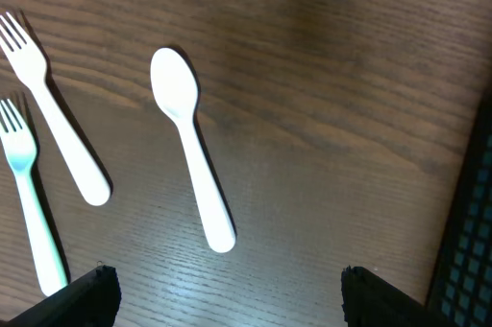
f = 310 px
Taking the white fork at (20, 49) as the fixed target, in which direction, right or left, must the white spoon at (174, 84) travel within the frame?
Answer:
Left
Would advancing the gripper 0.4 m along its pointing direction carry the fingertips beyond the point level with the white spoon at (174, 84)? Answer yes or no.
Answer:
Yes
